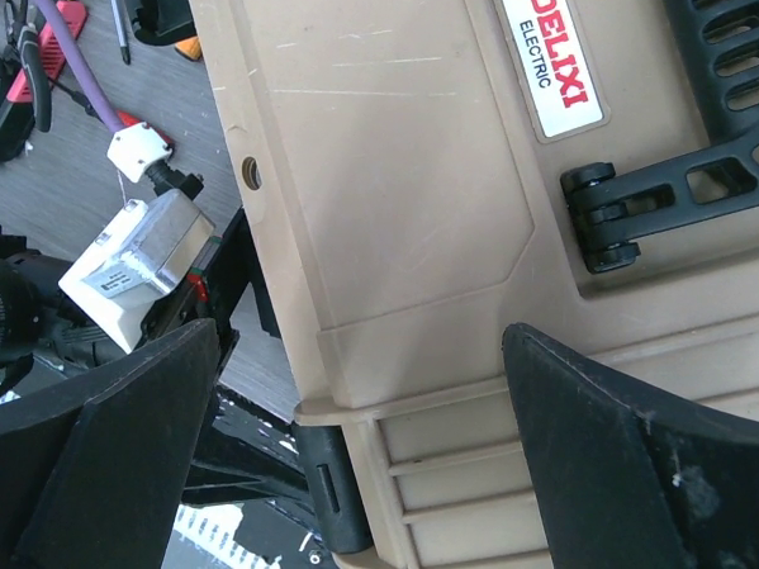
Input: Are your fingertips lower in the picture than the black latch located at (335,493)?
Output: No.
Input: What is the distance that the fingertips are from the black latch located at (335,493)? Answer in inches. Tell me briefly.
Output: The distance from the fingertips to the black latch located at (335,493) is 3 inches.
